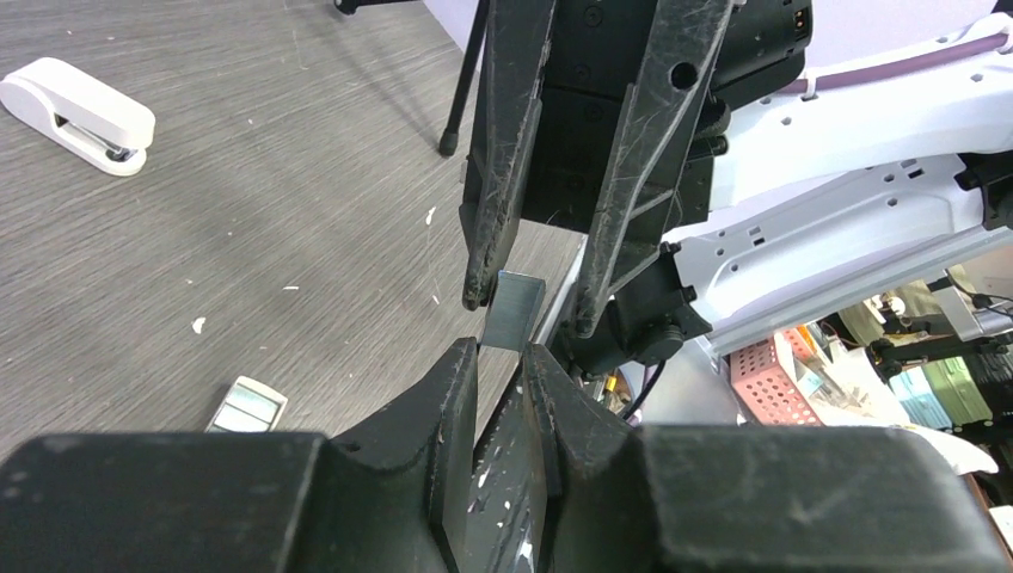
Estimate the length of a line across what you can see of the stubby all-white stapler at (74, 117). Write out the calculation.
True span ≈ 4.1 cm
Opposite edges: (60, 143), (96, 79)
Span in the image = sqrt((96 - 60)^2 + (143 - 79)^2) = 73 px
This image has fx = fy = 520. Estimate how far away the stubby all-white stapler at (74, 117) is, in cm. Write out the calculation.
Distance = focal length * true span / span in the image = 520 * 4.1 / 73 = 29.2 cm
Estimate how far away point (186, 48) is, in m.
0.372
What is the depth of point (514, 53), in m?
0.151
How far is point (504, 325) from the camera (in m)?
0.139
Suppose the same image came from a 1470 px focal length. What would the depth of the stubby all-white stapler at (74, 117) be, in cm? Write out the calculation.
Distance = focal length * true span / span in the image = 1470 * 4.1 / 73 = 82.6 cm
